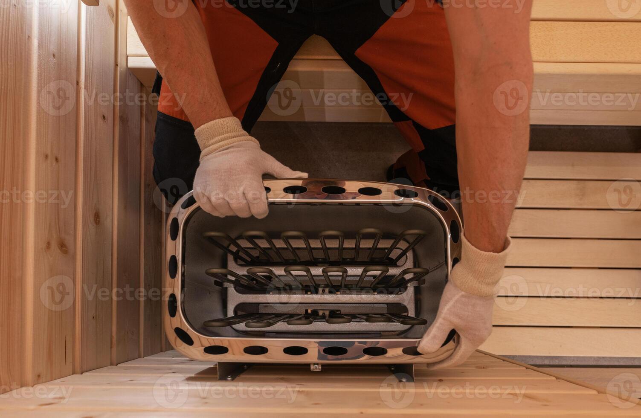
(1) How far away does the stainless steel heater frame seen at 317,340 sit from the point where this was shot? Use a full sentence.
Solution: The stainless steel heater frame seen at 317,340 has a depth from the camera of 732 mm.
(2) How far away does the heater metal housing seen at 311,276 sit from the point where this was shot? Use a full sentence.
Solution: The heater metal housing seen at 311,276 has a depth from the camera of 805 mm.
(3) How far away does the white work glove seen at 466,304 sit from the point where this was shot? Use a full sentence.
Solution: The white work glove seen at 466,304 has a depth from the camera of 743 mm.
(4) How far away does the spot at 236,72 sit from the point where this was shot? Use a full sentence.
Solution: The spot at 236,72 has a depth from the camera of 1017 mm.
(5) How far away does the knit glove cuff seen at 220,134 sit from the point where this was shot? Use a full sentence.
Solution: The knit glove cuff seen at 220,134 has a depth from the camera of 834 mm.
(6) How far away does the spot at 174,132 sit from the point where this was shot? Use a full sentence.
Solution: The spot at 174,132 has a depth from the camera of 990 mm.
